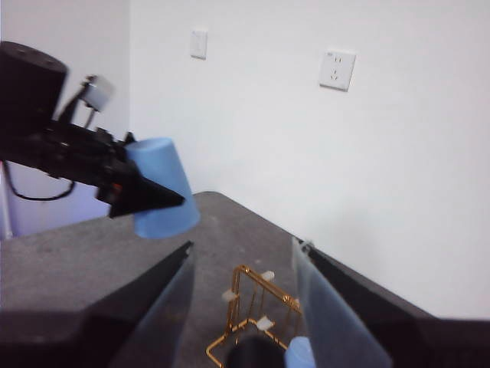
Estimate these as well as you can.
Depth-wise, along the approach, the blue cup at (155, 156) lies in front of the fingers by 256 millimeters.
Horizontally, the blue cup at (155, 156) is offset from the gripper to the left.
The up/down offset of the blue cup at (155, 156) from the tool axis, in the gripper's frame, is 37 millimeters down.
